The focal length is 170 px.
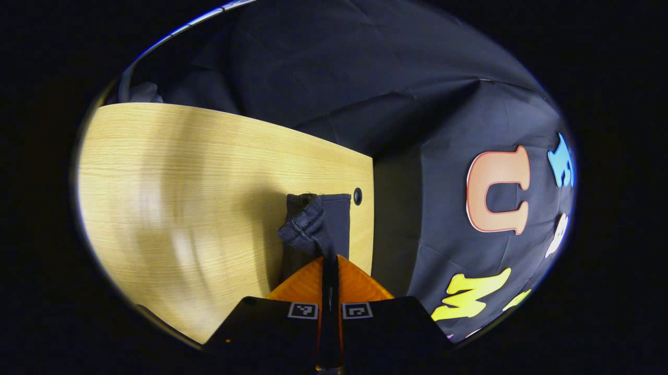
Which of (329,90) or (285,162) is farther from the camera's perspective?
(329,90)

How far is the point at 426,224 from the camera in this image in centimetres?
45.4

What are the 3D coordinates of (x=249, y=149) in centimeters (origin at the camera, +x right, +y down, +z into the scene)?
(-11.8, -6.6, 21.0)

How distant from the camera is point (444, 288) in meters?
0.397

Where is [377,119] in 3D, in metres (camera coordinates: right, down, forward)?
(0.166, -0.300, 0.555)

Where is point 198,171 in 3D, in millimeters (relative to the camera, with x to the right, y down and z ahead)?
(-158, -25, 148)

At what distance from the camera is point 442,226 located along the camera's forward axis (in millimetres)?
429

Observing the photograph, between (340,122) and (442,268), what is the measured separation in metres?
0.726

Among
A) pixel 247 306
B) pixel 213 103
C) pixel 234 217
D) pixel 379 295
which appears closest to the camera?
pixel 247 306

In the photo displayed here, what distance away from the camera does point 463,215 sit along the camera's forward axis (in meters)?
0.391

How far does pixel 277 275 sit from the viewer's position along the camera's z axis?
0.786 feet

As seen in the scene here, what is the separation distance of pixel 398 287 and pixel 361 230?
0.318 metres

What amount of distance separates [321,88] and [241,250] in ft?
1.913

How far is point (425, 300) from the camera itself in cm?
42.2

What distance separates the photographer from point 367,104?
522 mm

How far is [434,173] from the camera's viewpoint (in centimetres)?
43.5

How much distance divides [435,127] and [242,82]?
72.0 cm

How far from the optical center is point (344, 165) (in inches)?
16.95

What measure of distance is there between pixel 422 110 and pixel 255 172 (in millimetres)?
554

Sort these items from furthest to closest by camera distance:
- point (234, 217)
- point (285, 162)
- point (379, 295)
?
point (285, 162) > point (234, 217) > point (379, 295)

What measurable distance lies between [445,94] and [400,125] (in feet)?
0.761

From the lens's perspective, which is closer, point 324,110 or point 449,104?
point 449,104

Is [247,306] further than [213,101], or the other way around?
[213,101]
